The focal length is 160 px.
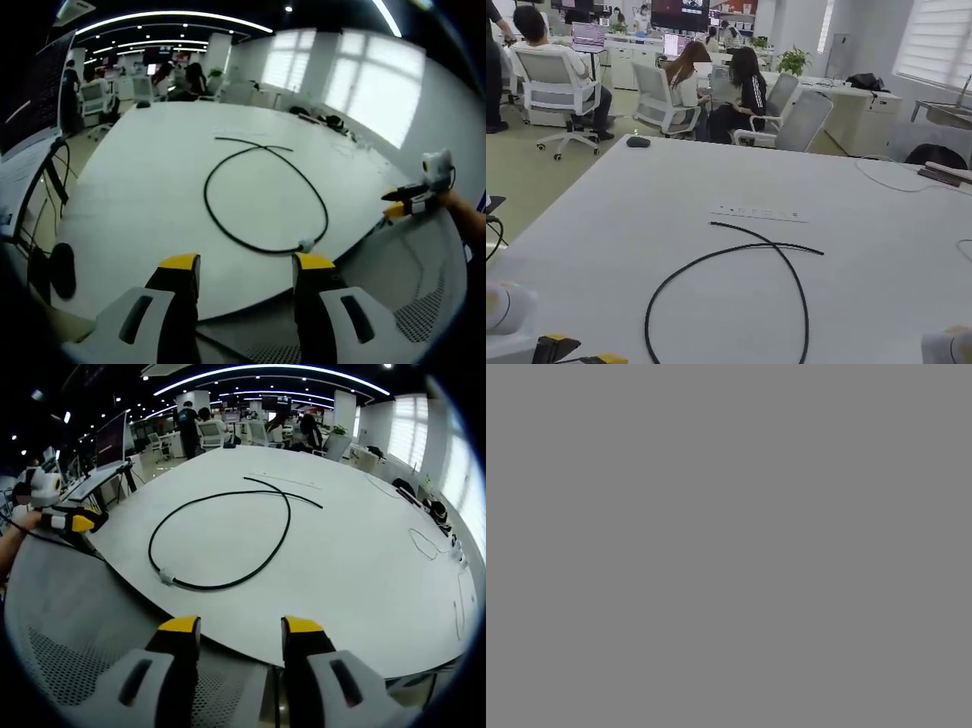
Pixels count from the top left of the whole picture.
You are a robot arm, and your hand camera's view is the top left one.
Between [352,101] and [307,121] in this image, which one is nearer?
[307,121]

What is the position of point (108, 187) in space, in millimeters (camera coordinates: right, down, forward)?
(-319, 9, 275)

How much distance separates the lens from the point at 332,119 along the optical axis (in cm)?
138.5

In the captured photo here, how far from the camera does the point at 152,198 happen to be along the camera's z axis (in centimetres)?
28.9

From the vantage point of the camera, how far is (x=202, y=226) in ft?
0.893

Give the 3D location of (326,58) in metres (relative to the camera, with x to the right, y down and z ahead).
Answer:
(1.451, -2.250, 1.972)

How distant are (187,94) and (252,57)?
278.8 centimetres

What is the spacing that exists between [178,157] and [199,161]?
0.061 meters

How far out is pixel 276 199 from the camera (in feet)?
1.219

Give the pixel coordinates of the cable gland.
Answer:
(305, 245)

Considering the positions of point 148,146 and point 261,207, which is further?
point 148,146

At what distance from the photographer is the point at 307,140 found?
2.627ft

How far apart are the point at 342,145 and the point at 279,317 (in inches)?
44.39

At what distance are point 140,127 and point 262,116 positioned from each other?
737 millimetres

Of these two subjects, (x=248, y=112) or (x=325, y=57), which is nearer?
(x=248, y=112)

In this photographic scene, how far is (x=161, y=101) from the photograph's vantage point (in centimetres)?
188.9

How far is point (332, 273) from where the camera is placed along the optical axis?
0.073 metres

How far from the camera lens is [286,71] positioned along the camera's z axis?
9.073ft
